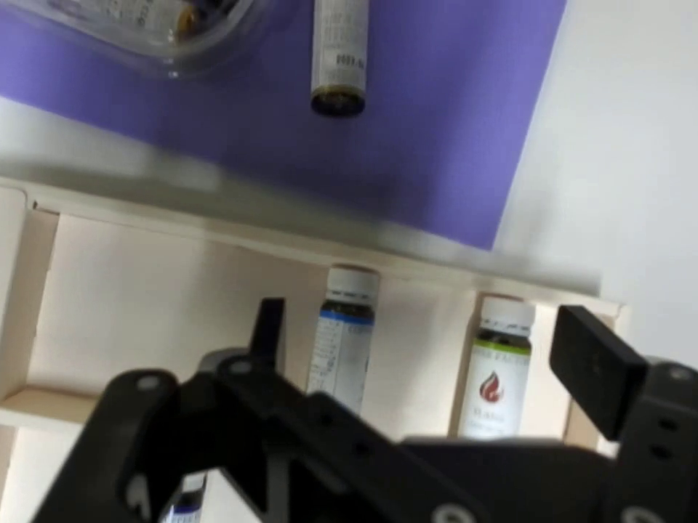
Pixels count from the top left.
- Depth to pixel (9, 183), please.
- about 21 cm
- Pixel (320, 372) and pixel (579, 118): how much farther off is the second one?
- about 3 cm
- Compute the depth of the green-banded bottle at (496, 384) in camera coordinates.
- about 22 cm
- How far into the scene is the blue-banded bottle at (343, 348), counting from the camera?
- about 22 cm
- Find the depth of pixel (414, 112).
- about 25 cm
